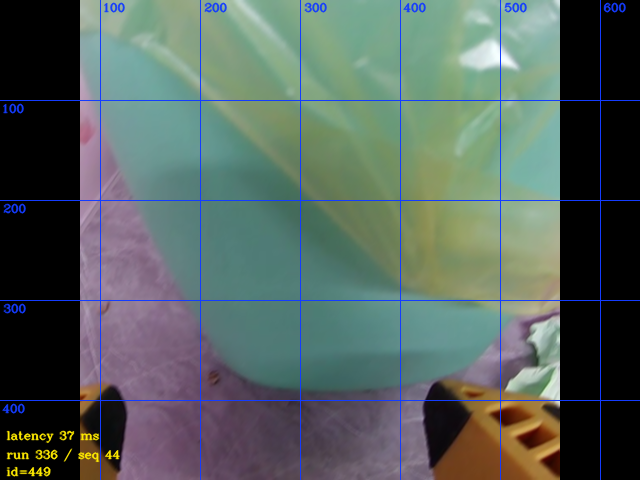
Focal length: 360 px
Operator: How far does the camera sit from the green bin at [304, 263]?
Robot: 9 centimeters
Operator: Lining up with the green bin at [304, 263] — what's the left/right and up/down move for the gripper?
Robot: Right: 0 centimeters; up: 3 centimeters
